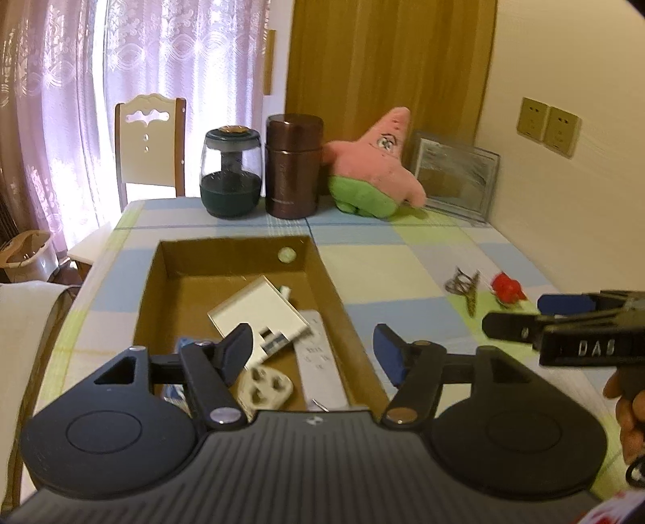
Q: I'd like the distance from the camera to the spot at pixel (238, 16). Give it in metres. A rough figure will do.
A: About 1.00 m
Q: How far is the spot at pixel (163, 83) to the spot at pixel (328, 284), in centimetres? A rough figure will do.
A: About 131 cm
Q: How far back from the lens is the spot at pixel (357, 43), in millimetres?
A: About 504 mm
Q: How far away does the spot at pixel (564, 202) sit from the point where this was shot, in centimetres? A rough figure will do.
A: About 44 cm
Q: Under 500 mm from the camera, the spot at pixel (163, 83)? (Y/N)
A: N
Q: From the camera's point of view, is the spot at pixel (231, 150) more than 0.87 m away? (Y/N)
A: N
